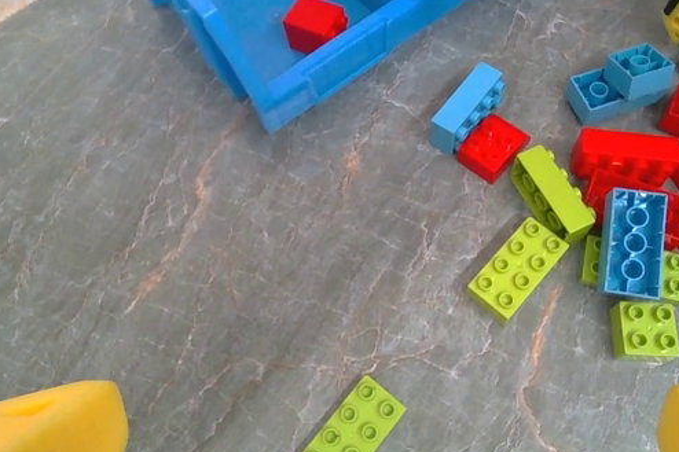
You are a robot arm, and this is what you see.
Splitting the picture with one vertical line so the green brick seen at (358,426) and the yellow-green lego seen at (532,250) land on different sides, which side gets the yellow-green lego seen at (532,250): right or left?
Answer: right
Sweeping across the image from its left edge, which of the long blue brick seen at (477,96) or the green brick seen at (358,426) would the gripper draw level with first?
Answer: the green brick
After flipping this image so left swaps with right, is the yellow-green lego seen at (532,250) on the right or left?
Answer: left
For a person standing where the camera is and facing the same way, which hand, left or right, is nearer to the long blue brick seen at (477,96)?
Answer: right
